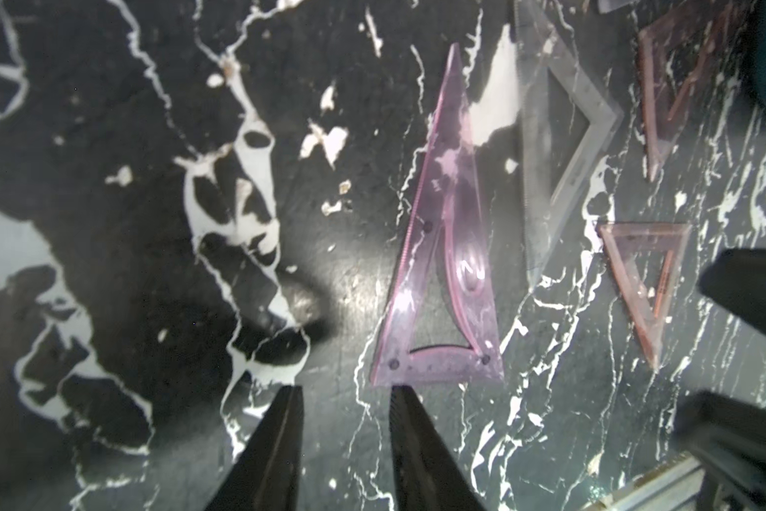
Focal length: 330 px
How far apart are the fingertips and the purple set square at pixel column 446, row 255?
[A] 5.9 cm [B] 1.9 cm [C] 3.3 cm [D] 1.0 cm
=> A
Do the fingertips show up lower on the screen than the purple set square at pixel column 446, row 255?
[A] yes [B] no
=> A
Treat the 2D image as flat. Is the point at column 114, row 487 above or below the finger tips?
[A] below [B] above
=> A
